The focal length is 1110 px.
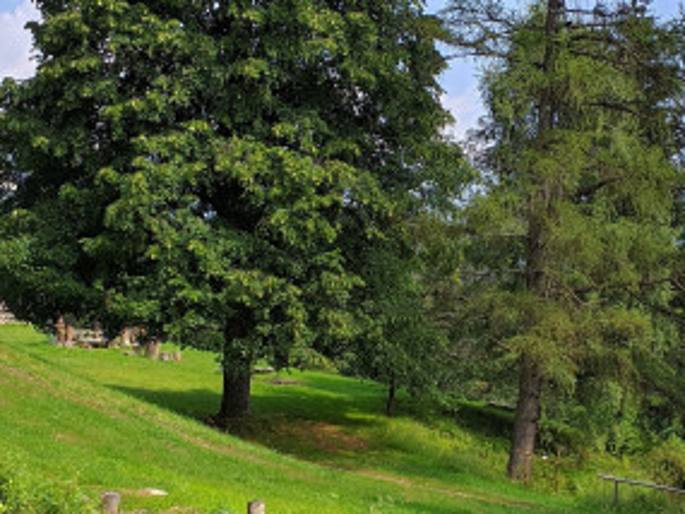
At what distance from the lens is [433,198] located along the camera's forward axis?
26039 mm

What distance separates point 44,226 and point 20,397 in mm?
4456

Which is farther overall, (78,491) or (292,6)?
(292,6)

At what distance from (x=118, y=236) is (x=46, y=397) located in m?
3.53

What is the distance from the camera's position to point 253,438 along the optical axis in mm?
27276

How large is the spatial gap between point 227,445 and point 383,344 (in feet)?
14.7

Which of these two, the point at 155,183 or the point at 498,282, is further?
the point at 498,282

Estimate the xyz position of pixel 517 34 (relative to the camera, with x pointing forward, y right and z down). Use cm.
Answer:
(2585, 410, -515)

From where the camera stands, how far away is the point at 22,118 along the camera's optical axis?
2381 cm

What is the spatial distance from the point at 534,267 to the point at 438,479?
5658 mm

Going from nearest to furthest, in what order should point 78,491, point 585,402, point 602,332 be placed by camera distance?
point 78,491, point 602,332, point 585,402

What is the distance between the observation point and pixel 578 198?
2828cm

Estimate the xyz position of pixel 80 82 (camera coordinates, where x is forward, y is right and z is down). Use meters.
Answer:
(23.40, -5.18, -3.46)

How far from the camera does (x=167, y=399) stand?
31.3 meters

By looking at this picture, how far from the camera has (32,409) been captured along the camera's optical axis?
20.2 m

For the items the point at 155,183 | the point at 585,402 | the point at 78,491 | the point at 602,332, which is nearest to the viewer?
the point at 78,491

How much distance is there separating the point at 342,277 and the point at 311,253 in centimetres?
84

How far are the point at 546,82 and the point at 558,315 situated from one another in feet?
17.7

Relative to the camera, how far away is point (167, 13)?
24323 mm

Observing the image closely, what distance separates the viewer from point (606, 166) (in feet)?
86.9

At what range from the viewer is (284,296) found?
2303cm

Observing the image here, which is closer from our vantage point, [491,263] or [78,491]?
[78,491]

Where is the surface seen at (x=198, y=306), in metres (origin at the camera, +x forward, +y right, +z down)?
(23.13, -2.89, 1.03)
